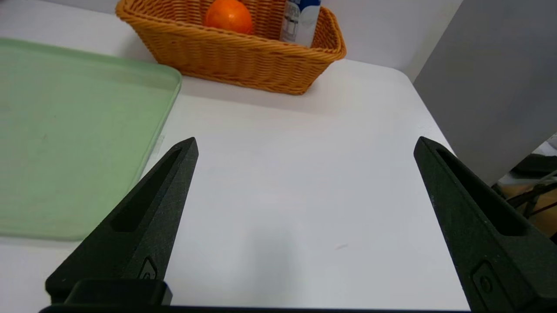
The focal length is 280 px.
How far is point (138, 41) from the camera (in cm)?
45.7
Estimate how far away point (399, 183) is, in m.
0.343
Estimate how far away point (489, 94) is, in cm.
65.7
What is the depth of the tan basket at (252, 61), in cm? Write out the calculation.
Physical size ≈ 26.2 cm
Opposite edges: (132, 27), (345, 54)
Size in pixels = √((345 − 132)² + (54 − 27)²) = 215 px
Distance = focal length × physical size ÷ size in pixels = 280 × 26.2 ÷ 215 = 34.1 cm
